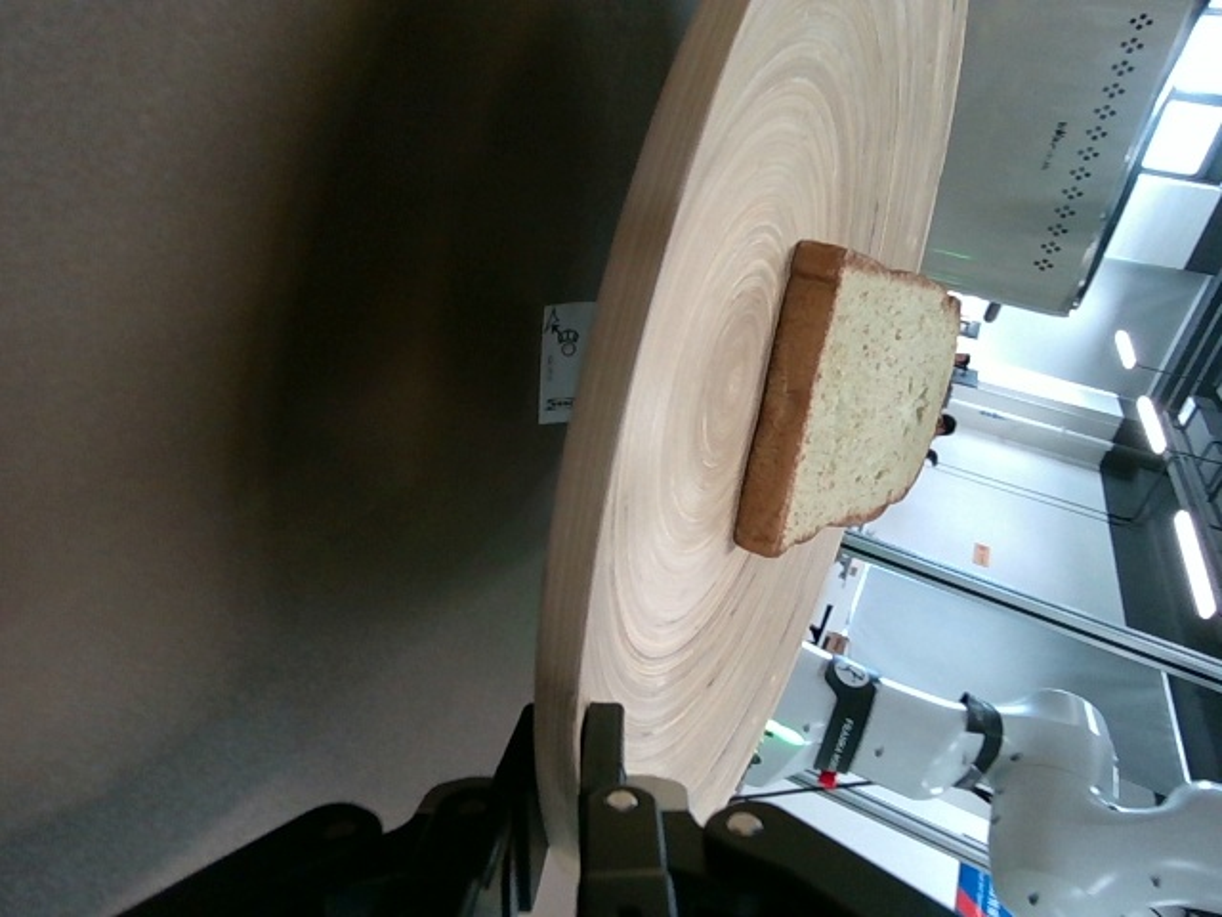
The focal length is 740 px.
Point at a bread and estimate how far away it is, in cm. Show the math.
Location: (863, 344)
Opposite edges: (826, 525), (881, 265)
Size in the image = √((881 - 826)² + (525 - 265)²) = 266 px
Actual size ≈ 9.4 cm
Depth = focal length · actual size / size in the image = 740 · 9.4 / 266 = 26.2 cm
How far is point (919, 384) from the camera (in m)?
0.292
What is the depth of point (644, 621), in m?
0.201
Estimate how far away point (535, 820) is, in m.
0.136
